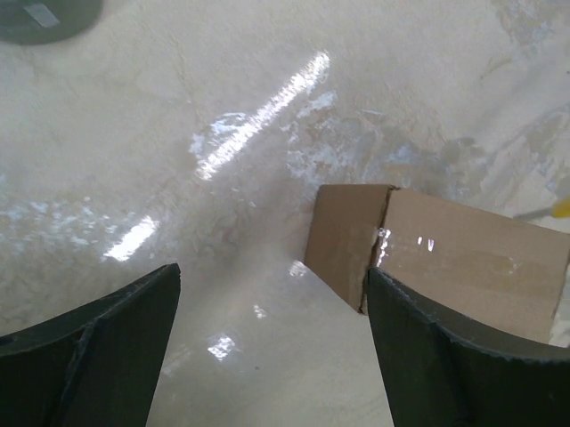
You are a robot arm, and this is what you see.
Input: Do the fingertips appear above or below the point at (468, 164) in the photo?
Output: below
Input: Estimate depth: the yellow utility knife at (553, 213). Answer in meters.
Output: 0.301 meters
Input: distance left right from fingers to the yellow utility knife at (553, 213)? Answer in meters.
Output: 0.239 meters to the right
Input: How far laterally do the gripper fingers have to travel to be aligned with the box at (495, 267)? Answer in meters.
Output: 0.109 meters to the right
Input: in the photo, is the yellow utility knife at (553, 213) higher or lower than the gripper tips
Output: higher
